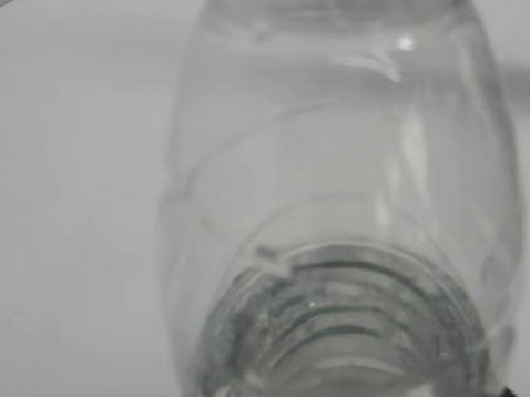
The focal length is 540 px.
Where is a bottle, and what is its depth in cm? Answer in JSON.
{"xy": [340, 210], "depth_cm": 27.1}
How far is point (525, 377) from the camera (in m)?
0.190
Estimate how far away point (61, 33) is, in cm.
44.6
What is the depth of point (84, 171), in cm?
29.3
